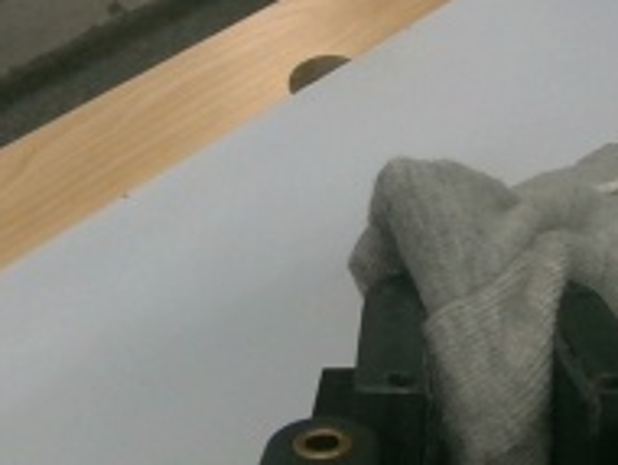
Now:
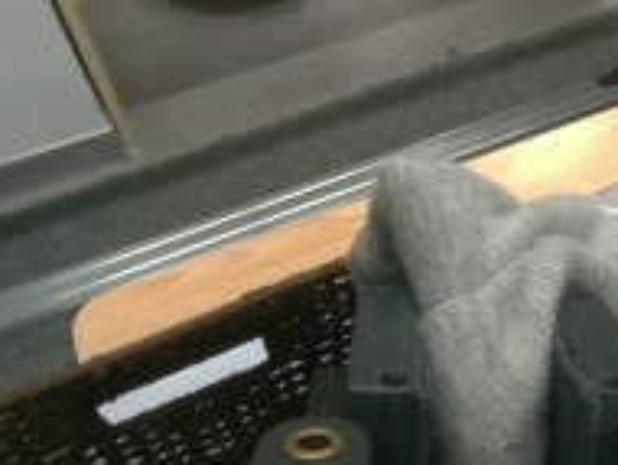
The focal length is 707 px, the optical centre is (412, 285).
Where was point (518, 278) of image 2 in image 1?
moved
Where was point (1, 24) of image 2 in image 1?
out of view
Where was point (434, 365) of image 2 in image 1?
moved
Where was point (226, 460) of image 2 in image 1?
out of view
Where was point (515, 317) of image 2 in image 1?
moved
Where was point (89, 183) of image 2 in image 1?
out of view
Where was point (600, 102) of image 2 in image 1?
hidden
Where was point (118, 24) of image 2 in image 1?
out of view
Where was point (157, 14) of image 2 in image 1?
out of view
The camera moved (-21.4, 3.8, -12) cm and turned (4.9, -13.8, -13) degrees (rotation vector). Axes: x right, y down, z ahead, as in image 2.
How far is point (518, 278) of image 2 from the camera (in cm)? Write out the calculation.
In image 1: it moved, so can't triangulate
Estimated depth ≈ 10.1 cm
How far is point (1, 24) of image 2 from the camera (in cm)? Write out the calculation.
In image 1: out of view, so can't triangulate
Estimated depth ≈ 120.4 cm
